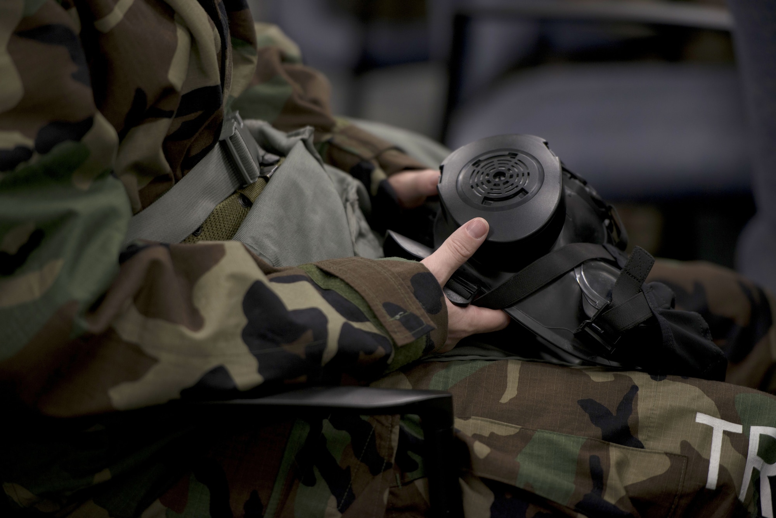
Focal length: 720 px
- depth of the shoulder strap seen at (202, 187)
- 56.7 cm
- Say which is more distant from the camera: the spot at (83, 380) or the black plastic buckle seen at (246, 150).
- the black plastic buckle seen at (246, 150)
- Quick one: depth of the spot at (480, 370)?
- 56.9 cm
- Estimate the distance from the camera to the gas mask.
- 57.8 cm
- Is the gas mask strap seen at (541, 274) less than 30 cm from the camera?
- no
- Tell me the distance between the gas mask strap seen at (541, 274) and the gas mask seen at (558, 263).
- 1.7 cm
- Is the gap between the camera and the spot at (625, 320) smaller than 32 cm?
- no
